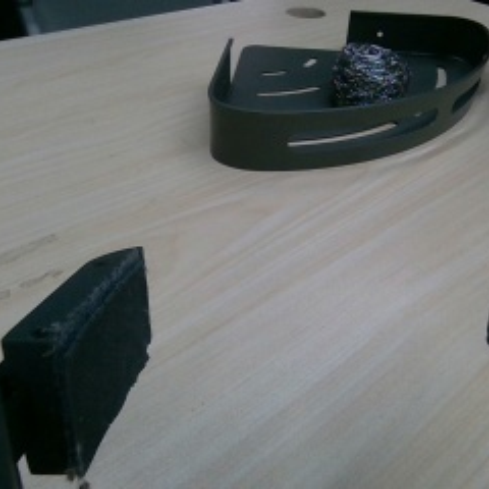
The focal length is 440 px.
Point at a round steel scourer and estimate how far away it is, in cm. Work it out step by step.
Location: (369, 70)
Endpoints: (335, 74), (408, 74)
Size in pixels = 408 − 335 = 73 px
Real size ≈ 5.6 cm
Distance from the camera = focal length × real size / size in pixels = 440 × 5.6 / 73 = 33.8 cm
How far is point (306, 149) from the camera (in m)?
0.281
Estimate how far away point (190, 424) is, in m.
0.163
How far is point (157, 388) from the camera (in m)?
0.173
